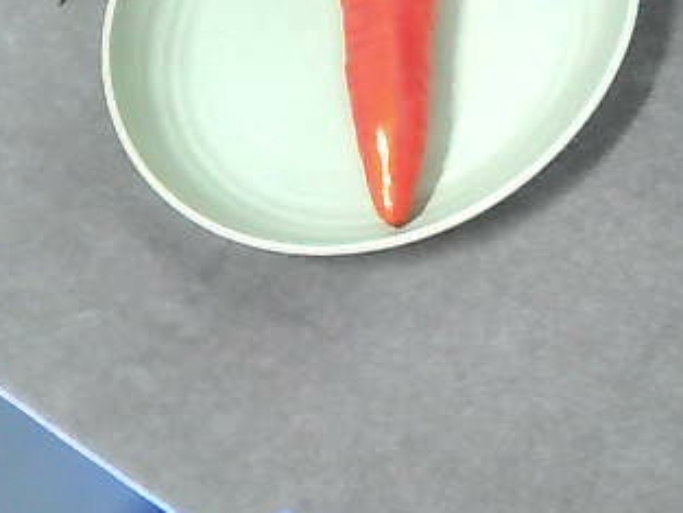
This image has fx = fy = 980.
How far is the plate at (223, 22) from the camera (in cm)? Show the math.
Actual size ≈ 19.9 cm
Opposite edges: (103, 46), (625, 46)
Size in pixels = 625 − 103 = 522 px
Depth = focal length × actual size / size in pixels = 980 × 19.9 / 522 = 37.4 cm
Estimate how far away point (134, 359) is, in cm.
37.1
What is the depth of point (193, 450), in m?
0.35
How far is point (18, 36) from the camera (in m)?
0.43
